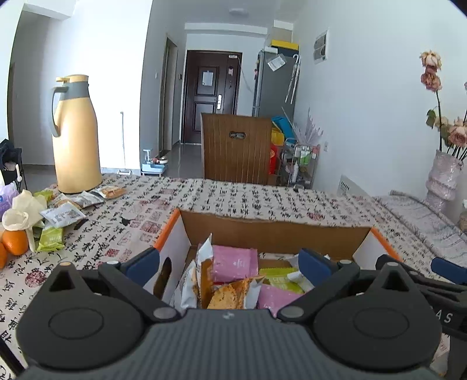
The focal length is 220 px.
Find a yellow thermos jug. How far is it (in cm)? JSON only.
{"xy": [76, 137], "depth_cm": 42.5}
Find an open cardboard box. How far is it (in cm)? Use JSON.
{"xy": [274, 231], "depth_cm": 31.8}
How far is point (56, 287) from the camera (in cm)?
6.2
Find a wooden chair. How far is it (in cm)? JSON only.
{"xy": [236, 149], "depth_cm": 111.5}
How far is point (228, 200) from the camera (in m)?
0.519
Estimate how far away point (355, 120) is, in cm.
127.5
